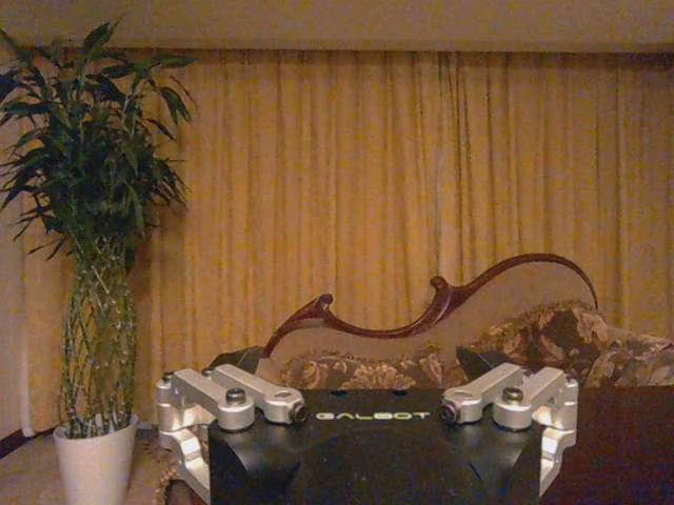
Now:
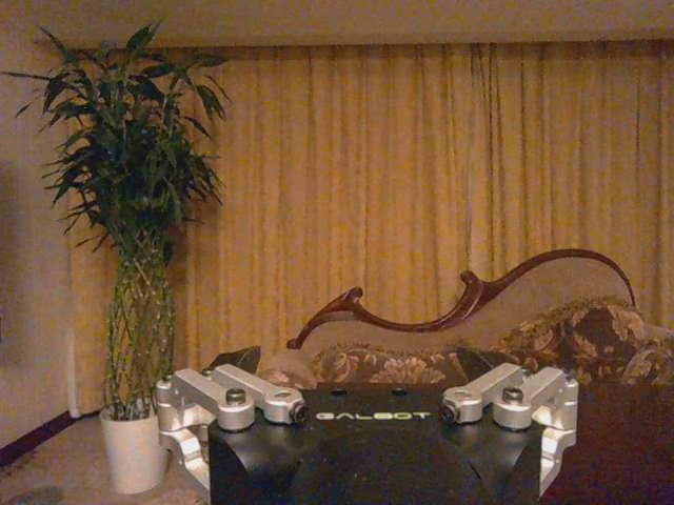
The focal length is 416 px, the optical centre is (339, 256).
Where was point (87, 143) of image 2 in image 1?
[41, 144]
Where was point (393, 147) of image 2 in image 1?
[363, 153]
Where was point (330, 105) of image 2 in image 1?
[299, 110]
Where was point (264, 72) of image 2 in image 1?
[231, 75]
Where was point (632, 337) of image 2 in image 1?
[596, 339]
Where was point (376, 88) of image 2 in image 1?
[345, 94]
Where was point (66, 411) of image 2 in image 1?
[19, 430]
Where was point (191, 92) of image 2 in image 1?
[154, 93]
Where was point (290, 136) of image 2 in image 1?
[258, 140]
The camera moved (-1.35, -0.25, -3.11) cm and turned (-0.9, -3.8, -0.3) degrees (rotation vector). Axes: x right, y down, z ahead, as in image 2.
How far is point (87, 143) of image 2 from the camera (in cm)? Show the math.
In image 1: (41, 144)
Lens distortion: small
With the camera's turn undone = (41, 144) rotated by (0.9, 3.8, 0.3) degrees = (80, 141)
Parallax in x = 80 − 87 = -7 px, too small to triangulate
Depth by eye ≈ 232.7 cm
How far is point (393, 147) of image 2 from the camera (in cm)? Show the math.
In image 1: (363, 153)
Lens distortion: small
With the camera's turn undone = (363, 153) rotated by (0.9, 3.8, 0.3) degrees = (392, 146)
Parallax in x = 392 − 393 = -1 px, too small to triangulate
Depth by eye ≈ 255.6 cm
